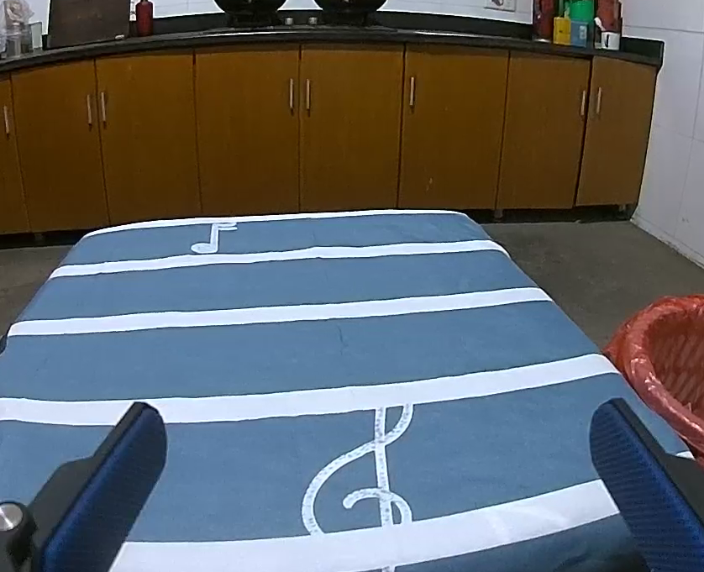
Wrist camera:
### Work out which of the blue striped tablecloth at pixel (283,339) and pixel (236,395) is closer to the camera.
pixel (236,395)

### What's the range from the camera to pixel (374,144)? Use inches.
73

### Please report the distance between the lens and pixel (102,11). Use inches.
74

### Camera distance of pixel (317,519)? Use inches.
11

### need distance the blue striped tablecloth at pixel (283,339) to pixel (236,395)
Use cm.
8

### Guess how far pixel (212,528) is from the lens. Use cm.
26

